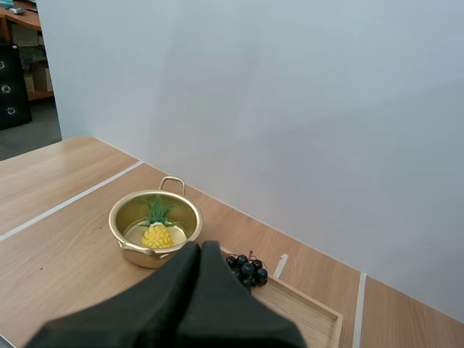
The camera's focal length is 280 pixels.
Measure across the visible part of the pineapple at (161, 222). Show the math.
Actual size: about 5.7 cm
Endpoints: (146, 219), (174, 225)
Size in the image = sqrt((174 - 146)^2 + (225 - 219)^2) = 29 px
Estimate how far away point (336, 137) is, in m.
0.51
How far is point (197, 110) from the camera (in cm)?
62.3
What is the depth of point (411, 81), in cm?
42.3
